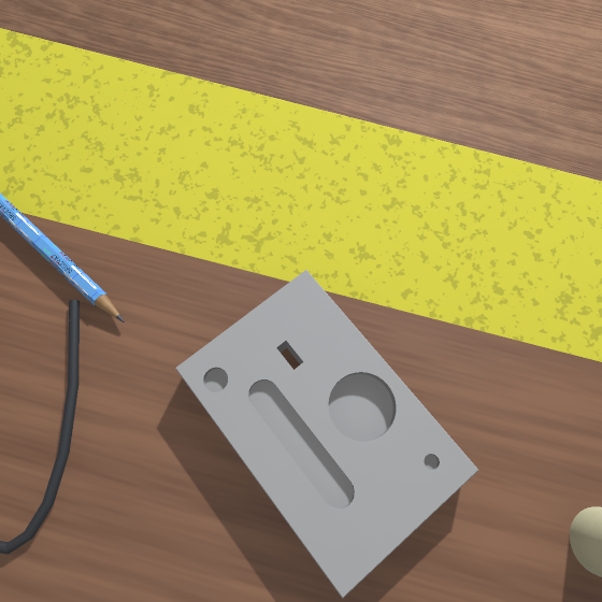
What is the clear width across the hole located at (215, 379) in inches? Approximately 0.5 inches
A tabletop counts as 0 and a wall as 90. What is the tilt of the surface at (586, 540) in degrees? Approximately 90°
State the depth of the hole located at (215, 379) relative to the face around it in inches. Approximately 0.2 inches
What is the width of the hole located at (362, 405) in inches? Approximately 1.5 inches
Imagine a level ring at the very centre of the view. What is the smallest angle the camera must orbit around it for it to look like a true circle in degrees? Approximately 17°
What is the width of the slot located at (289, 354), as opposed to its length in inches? Approximately 0.3 inches
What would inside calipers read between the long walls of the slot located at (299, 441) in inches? Approximately 0.7 inches
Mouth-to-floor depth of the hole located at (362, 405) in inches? Approximately 0.3 inches
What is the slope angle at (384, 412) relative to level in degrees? Approximately 0°
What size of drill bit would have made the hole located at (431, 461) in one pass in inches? Approximately 0.3 inches
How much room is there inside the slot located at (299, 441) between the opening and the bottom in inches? Approximately 0.2 inches
